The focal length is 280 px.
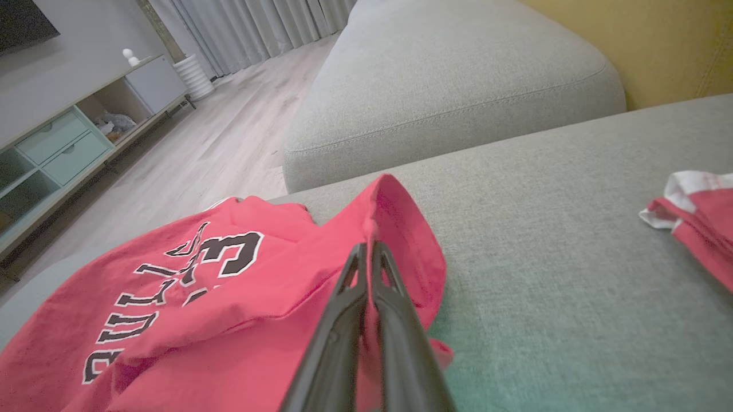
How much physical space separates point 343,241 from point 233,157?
1.530 meters

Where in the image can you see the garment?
(201,286)

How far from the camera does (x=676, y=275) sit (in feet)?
0.431

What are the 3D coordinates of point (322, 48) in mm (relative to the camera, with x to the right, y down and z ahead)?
(-416, -1704, 2631)

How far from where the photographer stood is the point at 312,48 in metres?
2.774

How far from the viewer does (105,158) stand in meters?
1.775

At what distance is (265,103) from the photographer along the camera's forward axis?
1.957m

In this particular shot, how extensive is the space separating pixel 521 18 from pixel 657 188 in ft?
1.746

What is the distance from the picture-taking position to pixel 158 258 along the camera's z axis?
0.273 meters

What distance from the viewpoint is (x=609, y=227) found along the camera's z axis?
161mm

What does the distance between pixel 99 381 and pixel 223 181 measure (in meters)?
1.287

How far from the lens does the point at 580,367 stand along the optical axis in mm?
120

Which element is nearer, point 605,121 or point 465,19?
point 605,121

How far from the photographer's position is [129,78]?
2.006 metres

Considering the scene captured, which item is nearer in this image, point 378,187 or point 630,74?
point 378,187

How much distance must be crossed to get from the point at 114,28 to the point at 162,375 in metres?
3.359

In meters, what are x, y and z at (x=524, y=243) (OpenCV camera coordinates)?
(0.096, 0.008, 0.171)

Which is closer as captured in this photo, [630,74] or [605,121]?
[605,121]
